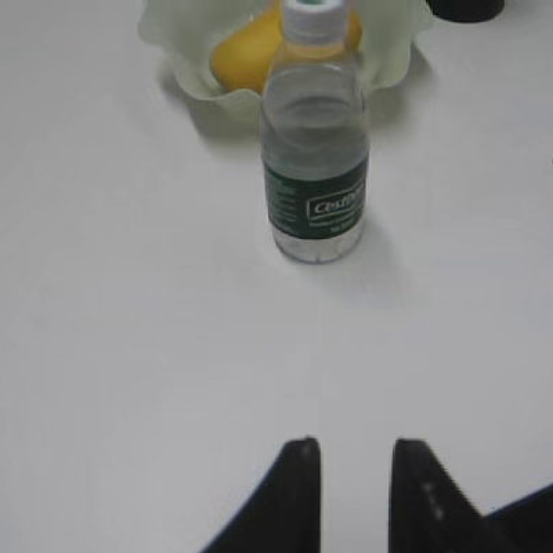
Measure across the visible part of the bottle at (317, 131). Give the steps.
Actual size ≈ 5.6 cm
Edge pixels: (261, 131), (367, 131)
Apparent size = 367 - 261 = 106 px
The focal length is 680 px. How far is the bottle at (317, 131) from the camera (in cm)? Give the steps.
Distance = focal length · actual size / apparent size = 680 · 5.6 / 106 = 35.9 cm
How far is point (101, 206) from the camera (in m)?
0.46
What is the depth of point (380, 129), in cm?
50.9
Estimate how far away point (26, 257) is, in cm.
43.0
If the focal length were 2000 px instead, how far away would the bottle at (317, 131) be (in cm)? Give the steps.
Distance = focal length · actual size / apparent size = 2000 · 5.6 / 106 = 105.7 cm
